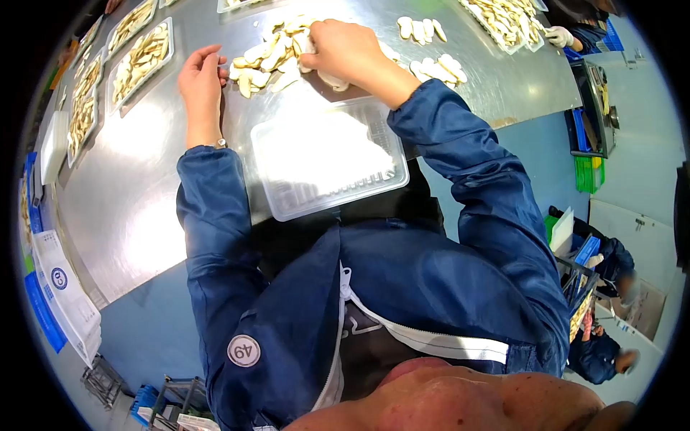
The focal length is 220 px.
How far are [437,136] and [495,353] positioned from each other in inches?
8.97

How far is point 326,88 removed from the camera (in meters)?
0.300

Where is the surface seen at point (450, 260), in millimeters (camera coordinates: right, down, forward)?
(82, 38, 182)

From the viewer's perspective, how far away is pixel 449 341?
11.8 cm

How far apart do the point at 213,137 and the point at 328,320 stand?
27.1 cm

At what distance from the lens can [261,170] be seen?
0.296 m

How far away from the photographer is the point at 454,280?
0.563 ft

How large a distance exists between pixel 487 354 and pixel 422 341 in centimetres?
4.9

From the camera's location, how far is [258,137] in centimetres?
28.2

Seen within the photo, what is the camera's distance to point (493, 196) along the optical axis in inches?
8.51

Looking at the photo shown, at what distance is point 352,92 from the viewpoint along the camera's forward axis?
1.029 ft

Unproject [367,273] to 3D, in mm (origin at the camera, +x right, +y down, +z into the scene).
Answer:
(9, 51, 194)

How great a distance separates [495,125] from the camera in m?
0.368

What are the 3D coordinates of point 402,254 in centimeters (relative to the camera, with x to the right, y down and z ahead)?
(4.2, 3.4, 19.9)

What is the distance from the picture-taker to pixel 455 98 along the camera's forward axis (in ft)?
0.742
